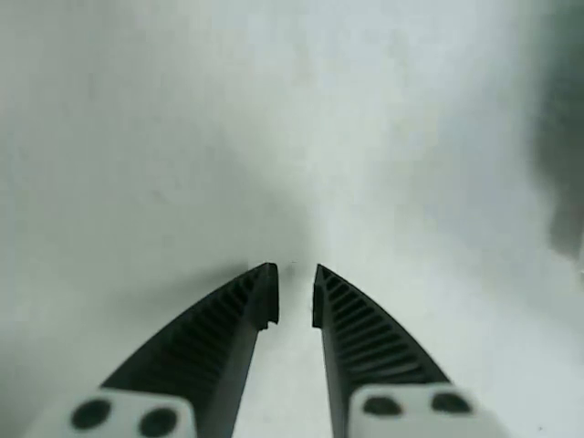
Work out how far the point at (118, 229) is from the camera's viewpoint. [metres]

0.120 m

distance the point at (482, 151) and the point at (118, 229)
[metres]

0.117 m

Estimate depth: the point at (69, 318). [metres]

0.120 m

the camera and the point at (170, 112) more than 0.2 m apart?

No

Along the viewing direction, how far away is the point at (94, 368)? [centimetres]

12.2 cm

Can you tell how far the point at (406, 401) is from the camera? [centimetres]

7.5 cm

